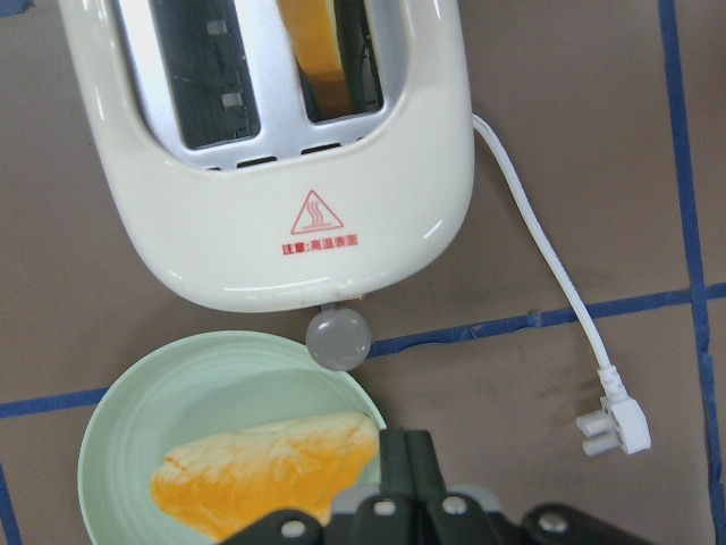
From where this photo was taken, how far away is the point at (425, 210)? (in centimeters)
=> Looks like 17.4 centimeters.
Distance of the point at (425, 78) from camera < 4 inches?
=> No
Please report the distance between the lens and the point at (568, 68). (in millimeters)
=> It's about 319 millimeters away.
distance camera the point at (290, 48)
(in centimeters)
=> Roughly 17.2 centimeters from the viewpoint.
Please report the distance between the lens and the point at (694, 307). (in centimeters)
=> Looks like 33.5 centimeters.
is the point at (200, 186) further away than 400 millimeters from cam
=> No
